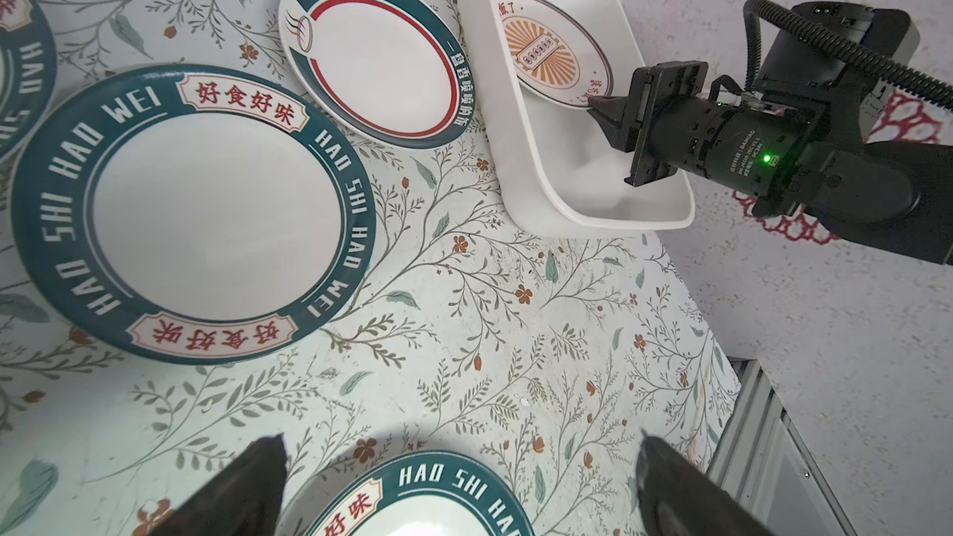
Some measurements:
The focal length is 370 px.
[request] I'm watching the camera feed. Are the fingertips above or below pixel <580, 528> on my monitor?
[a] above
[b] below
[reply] a
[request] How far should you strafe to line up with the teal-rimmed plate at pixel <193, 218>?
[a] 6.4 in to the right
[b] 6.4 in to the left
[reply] b
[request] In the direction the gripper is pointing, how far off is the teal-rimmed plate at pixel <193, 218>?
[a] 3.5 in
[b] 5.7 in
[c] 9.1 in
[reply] b
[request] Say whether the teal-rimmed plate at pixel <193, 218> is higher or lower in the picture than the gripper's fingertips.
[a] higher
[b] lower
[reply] a
